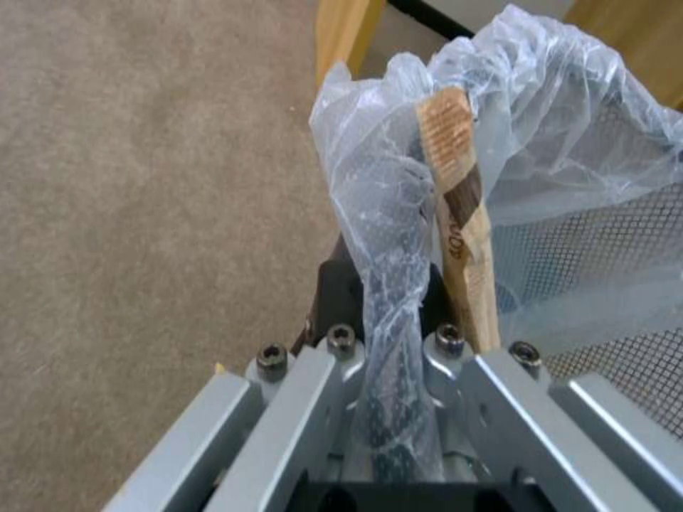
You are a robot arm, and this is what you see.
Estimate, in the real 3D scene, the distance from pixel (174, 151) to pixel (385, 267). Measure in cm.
about 53.5cm

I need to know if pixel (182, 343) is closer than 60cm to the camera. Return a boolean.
true

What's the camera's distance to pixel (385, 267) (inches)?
about 4.0in

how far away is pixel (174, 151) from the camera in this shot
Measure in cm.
about 54.1cm

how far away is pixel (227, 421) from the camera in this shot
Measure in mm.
about 74mm

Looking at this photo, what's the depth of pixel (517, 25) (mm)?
about 130mm

